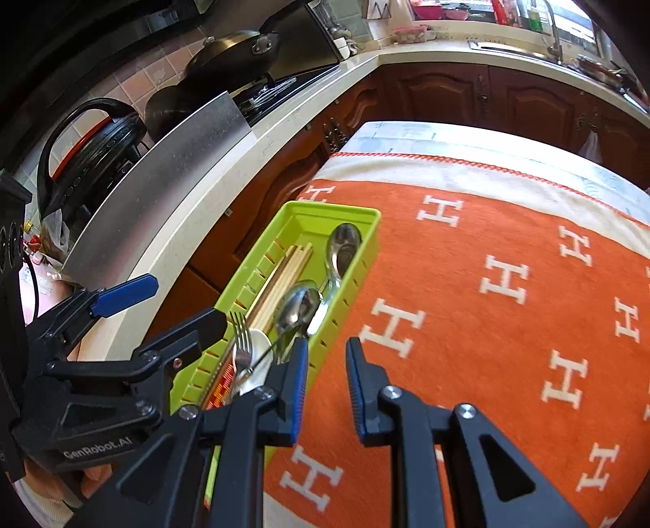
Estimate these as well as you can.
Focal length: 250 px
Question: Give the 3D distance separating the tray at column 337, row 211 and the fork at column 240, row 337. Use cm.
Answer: About 16.0 cm

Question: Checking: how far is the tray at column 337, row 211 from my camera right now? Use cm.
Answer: About 24.8 cm

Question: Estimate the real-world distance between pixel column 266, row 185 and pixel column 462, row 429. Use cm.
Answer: About 39.5 cm

